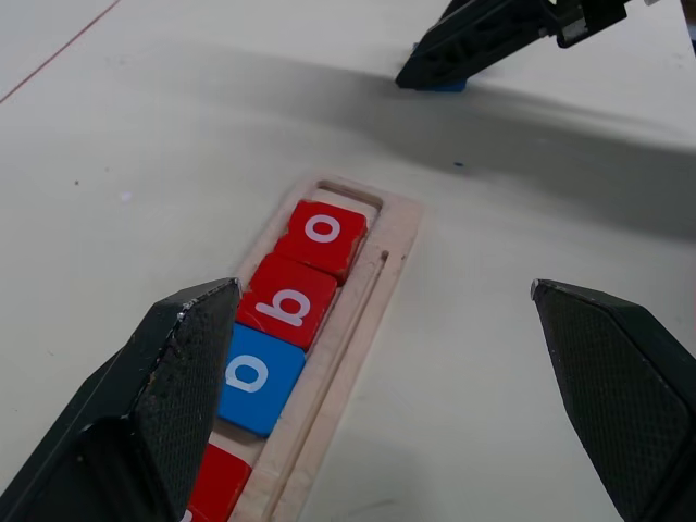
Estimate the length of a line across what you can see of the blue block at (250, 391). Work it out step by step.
Physical size ≈ 3.1 cm
Endpoints: (237, 424), (272, 338)
Size in the image = sqrt((272 - 237)^2 + (424 - 338)^2) = 93 px
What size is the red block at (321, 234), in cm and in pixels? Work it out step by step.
Physical size ≈ 3.1 cm
Endpoints: (291, 219), (356, 251)
Size in the image = sqrt((356 - 291)^2 + (251 - 219)^2) = 72 px
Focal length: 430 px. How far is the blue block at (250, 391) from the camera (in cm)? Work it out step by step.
Depth = focal length * physical size / size in the image = 430 * 3.1 / 93 = 14.3 cm
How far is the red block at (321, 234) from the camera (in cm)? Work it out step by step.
Depth = focal length * physical size / size in the image = 430 * 3.1 / 72 = 18.5 cm
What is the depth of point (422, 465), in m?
0.138
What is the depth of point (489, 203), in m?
0.200
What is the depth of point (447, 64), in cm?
22.3
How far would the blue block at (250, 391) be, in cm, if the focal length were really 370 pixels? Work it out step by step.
Depth = focal length * physical size / size in the image = 370 * 3.1 / 93 = 12.3 cm
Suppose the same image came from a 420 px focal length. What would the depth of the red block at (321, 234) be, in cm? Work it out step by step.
Depth = focal length * physical size / size in the image = 420 * 3.1 / 72 = 18.1 cm
